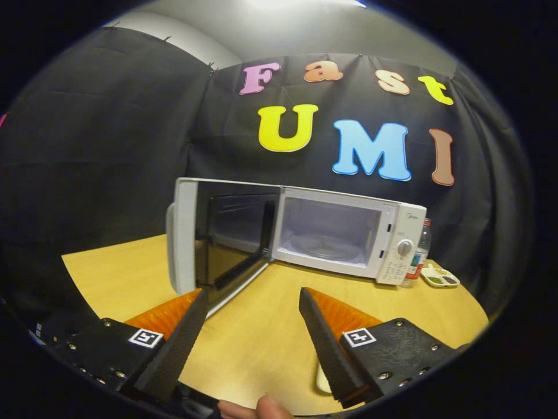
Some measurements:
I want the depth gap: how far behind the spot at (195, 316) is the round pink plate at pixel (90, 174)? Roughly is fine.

no round pink plate in this image

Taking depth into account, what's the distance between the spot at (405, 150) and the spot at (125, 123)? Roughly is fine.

1.28m

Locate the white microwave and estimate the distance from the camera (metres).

(401, 245), 0.38m

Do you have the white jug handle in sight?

no

